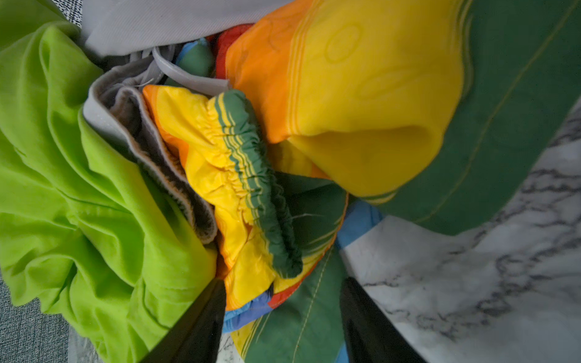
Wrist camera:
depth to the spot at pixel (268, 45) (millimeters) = 91
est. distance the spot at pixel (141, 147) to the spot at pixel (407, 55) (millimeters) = 145
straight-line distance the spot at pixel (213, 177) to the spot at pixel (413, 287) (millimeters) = 110
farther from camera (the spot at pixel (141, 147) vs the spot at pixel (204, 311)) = spot at pixel (141, 147)
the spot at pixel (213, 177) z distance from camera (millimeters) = 102
